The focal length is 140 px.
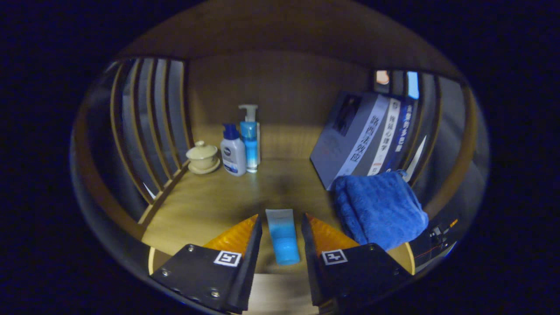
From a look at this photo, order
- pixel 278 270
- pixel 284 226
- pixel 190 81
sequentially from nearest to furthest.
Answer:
1. pixel 278 270
2. pixel 284 226
3. pixel 190 81

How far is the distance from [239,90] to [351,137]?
0.959 feet

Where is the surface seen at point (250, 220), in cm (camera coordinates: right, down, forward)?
(-3.3, 6.5, 12.9)

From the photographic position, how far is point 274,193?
292 millimetres

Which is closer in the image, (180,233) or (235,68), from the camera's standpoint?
(180,233)

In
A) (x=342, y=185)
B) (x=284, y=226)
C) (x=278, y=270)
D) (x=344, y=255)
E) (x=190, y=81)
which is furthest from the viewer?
(x=190, y=81)

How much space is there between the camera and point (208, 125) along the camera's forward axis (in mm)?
350

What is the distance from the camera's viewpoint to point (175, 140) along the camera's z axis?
0.280m

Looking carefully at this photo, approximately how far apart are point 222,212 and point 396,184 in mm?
338

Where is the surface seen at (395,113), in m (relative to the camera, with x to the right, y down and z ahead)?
(0.219, -0.113, 0.198)

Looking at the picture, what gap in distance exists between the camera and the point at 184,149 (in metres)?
0.329

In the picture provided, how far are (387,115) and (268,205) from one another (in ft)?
0.997

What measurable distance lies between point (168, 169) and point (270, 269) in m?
0.305

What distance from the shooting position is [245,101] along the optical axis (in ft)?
1.071

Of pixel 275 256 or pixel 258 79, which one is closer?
pixel 275 256

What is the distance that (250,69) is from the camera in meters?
0.277

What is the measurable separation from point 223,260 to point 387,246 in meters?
0.198

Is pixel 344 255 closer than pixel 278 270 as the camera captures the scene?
Yes

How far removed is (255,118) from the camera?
0.355m

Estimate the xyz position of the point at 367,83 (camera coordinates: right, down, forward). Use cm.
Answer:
(25.2, -27.4, 30.6)

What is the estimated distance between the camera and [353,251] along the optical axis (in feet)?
0.209

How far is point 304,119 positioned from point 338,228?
12.20 inches

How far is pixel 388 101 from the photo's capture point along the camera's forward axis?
7.40 inches
